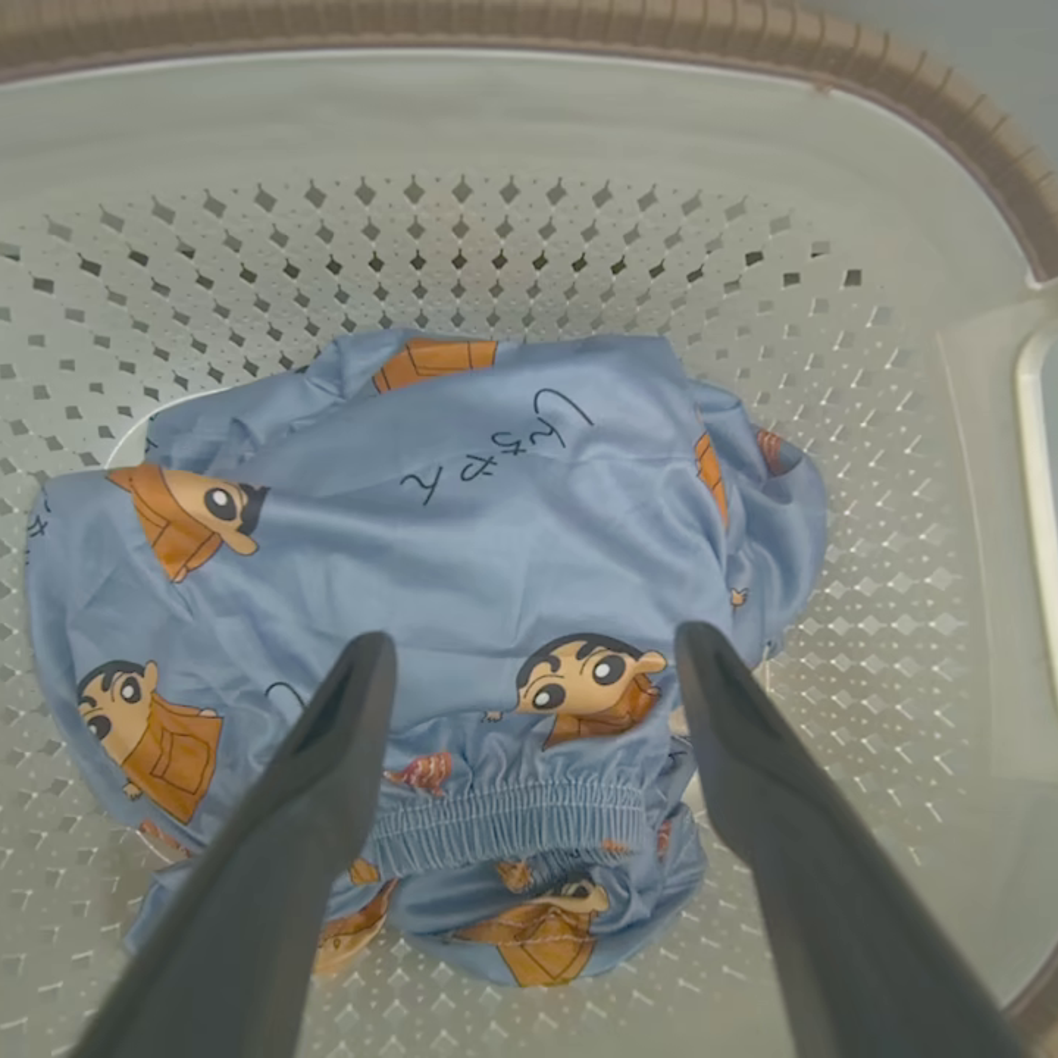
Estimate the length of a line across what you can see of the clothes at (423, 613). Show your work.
Actual size ≈ 17.1 cm
Edge pixels: (412, 944), (433, 335)
Size in the image = sqrt((433 - 412)^2 + (944 - 335)^2) = 609 px
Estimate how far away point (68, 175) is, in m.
0.150
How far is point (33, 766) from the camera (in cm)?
19.7
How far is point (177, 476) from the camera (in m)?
0.187
